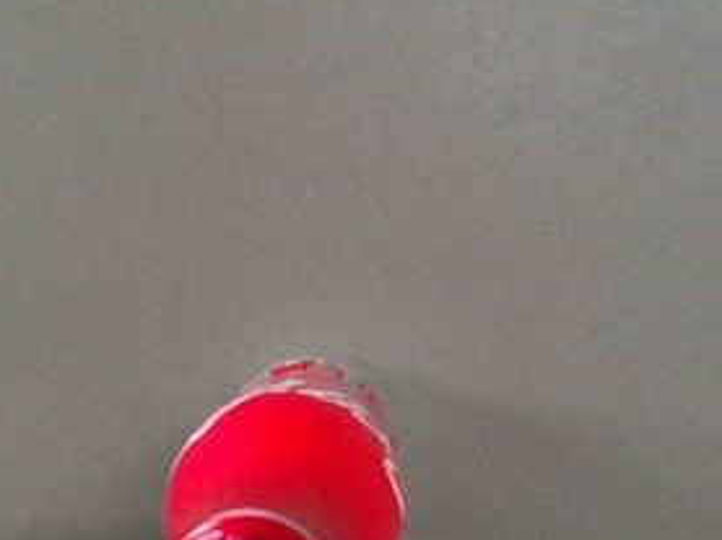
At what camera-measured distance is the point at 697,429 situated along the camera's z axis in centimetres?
32.5

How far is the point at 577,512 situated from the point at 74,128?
8.09 inches

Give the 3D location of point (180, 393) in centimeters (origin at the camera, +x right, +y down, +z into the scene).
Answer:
(-5.9, 4.0, 32.3)

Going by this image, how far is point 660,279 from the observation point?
32.5 centimetres

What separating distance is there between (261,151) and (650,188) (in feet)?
0.409

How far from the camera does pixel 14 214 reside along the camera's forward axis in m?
0.323

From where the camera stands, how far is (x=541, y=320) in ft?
1.064

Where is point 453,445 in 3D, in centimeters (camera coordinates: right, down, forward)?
(3.0, 5.7, 32.4)

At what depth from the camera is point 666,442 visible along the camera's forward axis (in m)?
0.325

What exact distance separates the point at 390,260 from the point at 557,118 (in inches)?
2.73

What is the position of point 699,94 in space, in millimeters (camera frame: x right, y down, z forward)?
(107, -55, 325)

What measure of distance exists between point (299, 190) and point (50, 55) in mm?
91

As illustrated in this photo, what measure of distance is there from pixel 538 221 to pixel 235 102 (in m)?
0.104

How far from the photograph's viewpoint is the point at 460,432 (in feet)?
1.063

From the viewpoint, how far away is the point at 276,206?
12.73 inches

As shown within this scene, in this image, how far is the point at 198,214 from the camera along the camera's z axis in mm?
323

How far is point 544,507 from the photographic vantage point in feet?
1.064

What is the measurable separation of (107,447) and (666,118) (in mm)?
209
